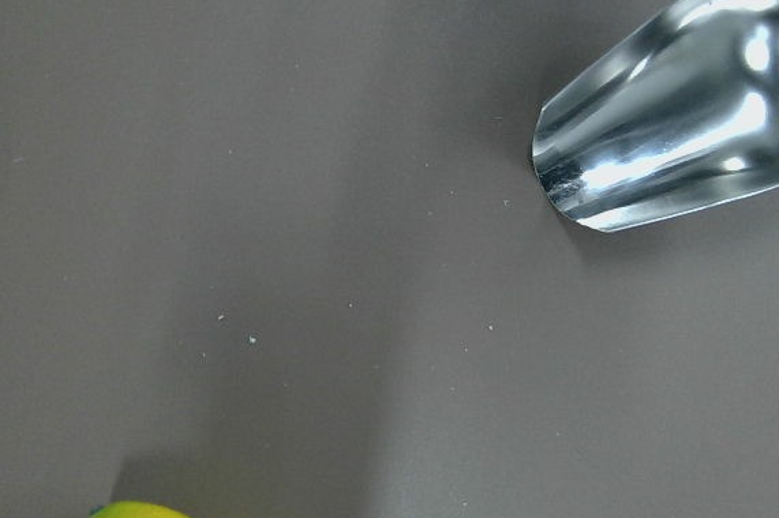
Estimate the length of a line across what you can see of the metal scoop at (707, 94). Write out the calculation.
Physical size ~ 9.5 cm
Edges: (675, 3), (743, 197)
Size in pixels = sqrt((743 - 675)**2 + (197 - 3)**2) = 206 px
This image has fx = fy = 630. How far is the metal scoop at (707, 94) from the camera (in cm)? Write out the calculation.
Depth = focal length * physical size / size in pixels = 630 * 9.5 / 206 = 29.1 cm
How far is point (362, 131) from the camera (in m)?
0.319
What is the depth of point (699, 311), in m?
0.317
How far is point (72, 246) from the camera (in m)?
0.317
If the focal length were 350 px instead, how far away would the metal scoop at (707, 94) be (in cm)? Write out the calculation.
Depth = focal length * physical size / size in pixels = 350 * 9.5 / 206 = 16.1 cm
